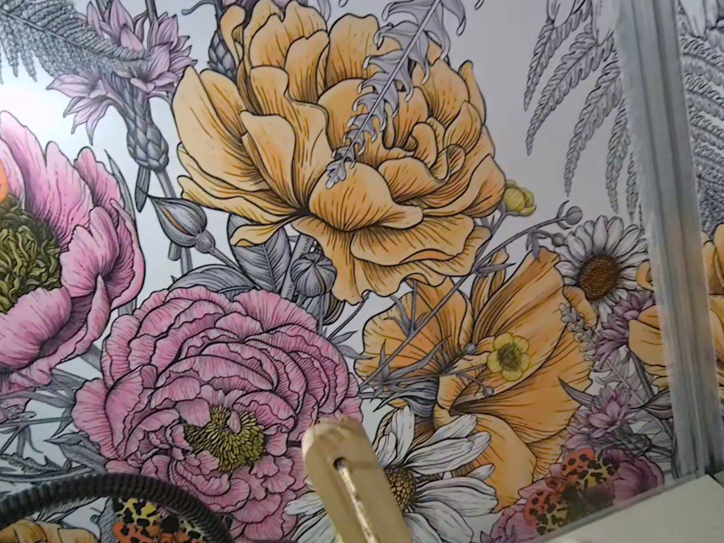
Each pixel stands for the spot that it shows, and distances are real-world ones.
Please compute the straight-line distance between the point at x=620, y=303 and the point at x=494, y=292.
approximately 16.9 cm
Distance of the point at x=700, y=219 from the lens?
approximately 52.9 cm
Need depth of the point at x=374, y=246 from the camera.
approximately 54.3 cm
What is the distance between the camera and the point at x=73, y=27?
approximately 47.9 cm
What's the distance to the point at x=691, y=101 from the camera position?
approximately 49.7 cm
